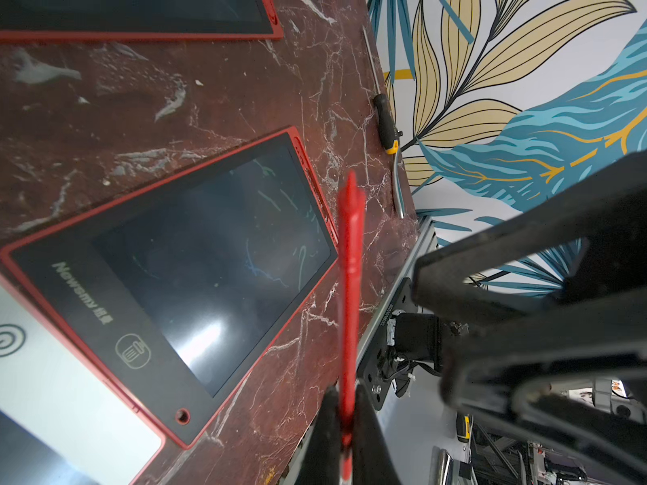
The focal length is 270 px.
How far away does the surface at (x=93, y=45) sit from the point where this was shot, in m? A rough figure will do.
0.16
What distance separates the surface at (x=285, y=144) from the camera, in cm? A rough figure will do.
27
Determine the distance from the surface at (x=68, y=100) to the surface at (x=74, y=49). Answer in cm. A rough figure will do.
3
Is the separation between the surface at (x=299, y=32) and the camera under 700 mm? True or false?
true
